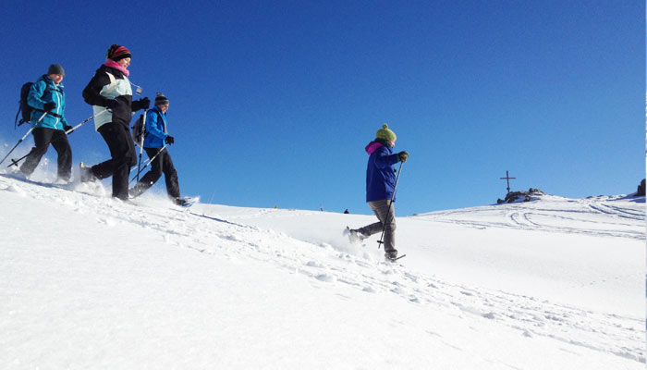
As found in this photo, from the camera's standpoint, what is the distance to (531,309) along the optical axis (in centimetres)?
297

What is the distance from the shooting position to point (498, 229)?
32.6ft

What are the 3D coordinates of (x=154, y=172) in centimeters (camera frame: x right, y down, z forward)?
(-288, -21, 594)

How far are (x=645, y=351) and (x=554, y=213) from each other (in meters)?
19.6

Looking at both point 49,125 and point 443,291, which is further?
point 49,125

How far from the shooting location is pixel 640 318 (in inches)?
130

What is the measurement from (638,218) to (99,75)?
71.1 feet

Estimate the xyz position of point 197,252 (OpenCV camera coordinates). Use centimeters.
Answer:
(-74, 39, 204)

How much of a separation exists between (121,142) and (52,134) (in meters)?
1.91

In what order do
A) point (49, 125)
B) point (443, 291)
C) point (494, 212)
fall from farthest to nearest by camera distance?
point (494, 212)
point (49, 125)
point (443, 291)

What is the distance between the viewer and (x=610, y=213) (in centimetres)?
1858

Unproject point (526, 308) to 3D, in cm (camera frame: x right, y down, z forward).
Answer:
(174, 106, 298)

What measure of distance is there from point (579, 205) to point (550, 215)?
7.19m

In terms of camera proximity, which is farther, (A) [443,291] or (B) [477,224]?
(B) [477,224]

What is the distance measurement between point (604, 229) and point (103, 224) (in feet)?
49.4

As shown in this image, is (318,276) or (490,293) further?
(490,293)

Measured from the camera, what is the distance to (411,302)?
208 cm

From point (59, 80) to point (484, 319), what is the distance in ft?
23.4

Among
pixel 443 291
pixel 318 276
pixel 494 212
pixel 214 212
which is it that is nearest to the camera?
pixel 318 276

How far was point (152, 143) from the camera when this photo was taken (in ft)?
20.2

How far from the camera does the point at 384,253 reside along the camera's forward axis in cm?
526

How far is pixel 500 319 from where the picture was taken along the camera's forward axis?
2250 mm

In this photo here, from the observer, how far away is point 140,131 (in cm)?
607
